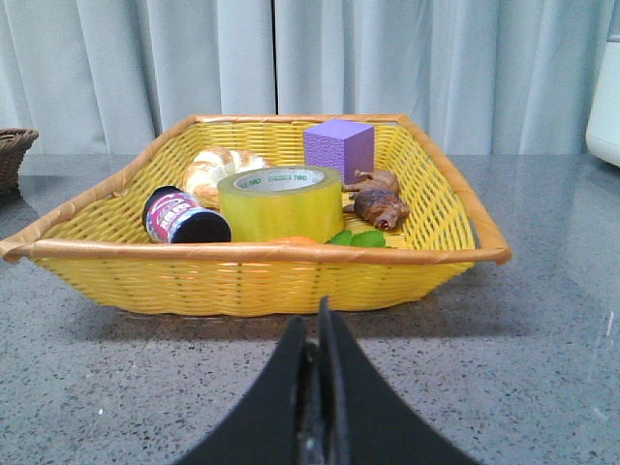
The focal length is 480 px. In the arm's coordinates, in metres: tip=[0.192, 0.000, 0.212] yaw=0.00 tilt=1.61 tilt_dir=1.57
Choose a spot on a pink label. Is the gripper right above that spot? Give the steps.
Pink label: pixel (184, 218)
Where the gripper would land: below the image
Gap right in the image ≈ -0.097 m
Gap up in the image ≈ 0.228 m
Image right, in the arm's axes = (cos(yaw), sin(yaw)) = (cos(0.00), sin(0.00)) = (1.000, 0.000)
Image up, in the arm's axes = (-sin(yaw), cos(yaw)) = (0.000, 1.000)
Move = gap right × image right + gap up × image up = -0.097 × (1.000, 0.000) + 0.228 × (0.000, 1.000) = (-0.097, 0.228) m
Goal = tip + move = (0.192, 0.000) + (-0.097, 0.228) = (0.095, 0.228) m
Length of the move = √((-0.097)² + 0.228²) = 0.248 m
Lined up (within 0.02 m)? 0.248 ≥ 0.02, so no
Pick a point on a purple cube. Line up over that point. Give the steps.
Purple cube: pixel (340, 148)
Where the gripper would land: below the image
Gap right in the image ≈ 0.027 m
Gap up in the image ≈ 0.413 m
Image right, in the arm's axes = (cos(yaw), sin(yaw)) = (cos(0.00), sin(0.00)) = (1.000, 0.000)
Image up, in the arm's axes = (-sin(yaw), cos(yaw)) = (0.000, 1.000)
Move = gap right × image right + gap up × image up = 0.027 × (1.000, 0.000) + 0.413 × (0.000, 1.000) = (0.027, 0.413) m
Goal = tip + move = (0.192, 0.000) + (0.027, 0.413) = (0.219, 0.413) m
Length of the move = √(0.027² + 0.413²) = 0.414 m
Lined up to begin with (within 0.02 m)? 0.414 ≥ 0.02, so no
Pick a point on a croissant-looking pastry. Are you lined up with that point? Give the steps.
Croissant-looking pastry: pixel (215, 169)
Where the gripper would land: below the image
Gap right in the image ≈ -0.105 m
Gap up in the image ≈ 0.386 m
Image right, in the arm's axes = (cos(yaw), sin(yaw)) = (cos(0.00), sin(0.00)) = (1.000, 0.000)
Image up, in the arm's axes = (-sin(yaw), cos(yaw)) = (0.000, 1.000)
Move = gap right × image right + gap up × image up = -0.105 × (1.000, 0.000) + 0.386 × (0.000, 1.000) = (-0.105, 0.386) m
Goal = tip + move = (0.192, 0.000) + (-0.105, 0.386) = (0.087, 0.386) m
Length of the move = √((-0.105)² + 0.386²) = 0.400 m
Lined up (within 0.02 m)? 0.400 ≥ 0.02, so no
